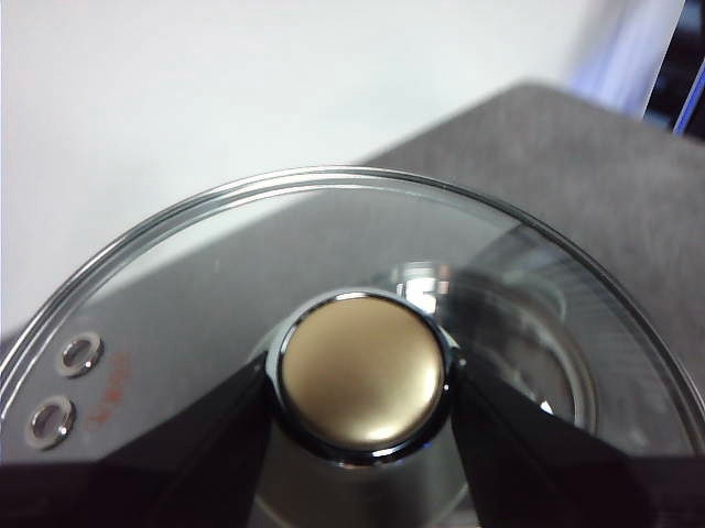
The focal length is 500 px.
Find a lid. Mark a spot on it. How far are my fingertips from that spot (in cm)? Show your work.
Where the fingertips would meet: at (360, 365), depth: about 13.3 cm
Lid: at (610, 378), depth: about 17.6 cm
Ahead = object depth - fingertip depth = 17.6 - 13.3 = 4.3 cm
Right of the fingertips: about 8.8 cm
Down from the fingertips: about 1.3 cm
Straight-line distance = sqrt(ahead^2 + right^2 + down^2) = sqrt(4.3^2 + 8.8^2 + 1.3^2) = 9.9 cm
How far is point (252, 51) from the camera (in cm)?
60.6
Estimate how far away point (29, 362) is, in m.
0.183
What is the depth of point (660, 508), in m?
0.052
